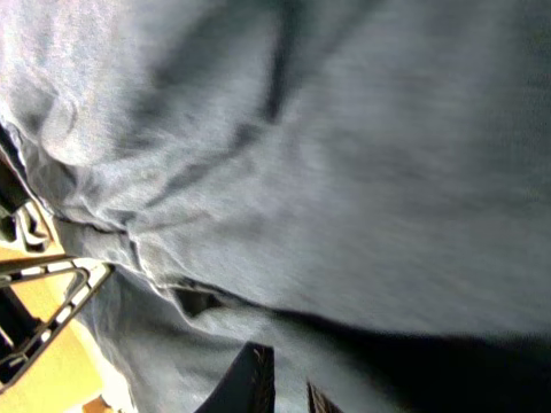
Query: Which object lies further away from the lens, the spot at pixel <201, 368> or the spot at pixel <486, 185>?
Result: That's the spot at pixel <201, 368>.
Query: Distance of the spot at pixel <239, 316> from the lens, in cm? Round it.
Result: About 11 centimeters from the camera.
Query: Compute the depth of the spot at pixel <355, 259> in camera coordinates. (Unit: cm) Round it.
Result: 8 centimeters from the camera.
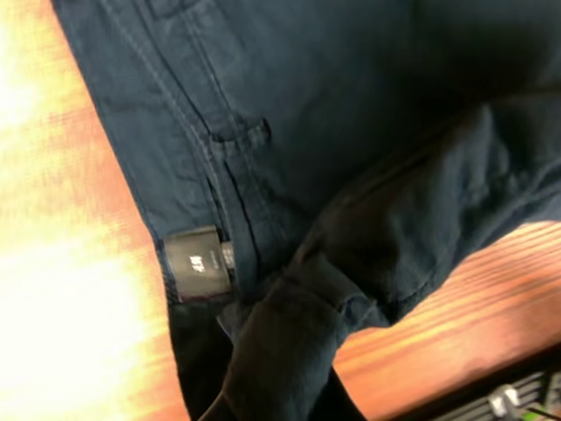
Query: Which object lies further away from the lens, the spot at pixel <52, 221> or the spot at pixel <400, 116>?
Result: That's the spot at pixel <400, 116>.
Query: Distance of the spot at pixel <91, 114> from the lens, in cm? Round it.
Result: About 18 centimeters from the camera.
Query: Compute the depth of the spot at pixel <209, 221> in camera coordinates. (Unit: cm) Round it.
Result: 22 centimeters from the camera.
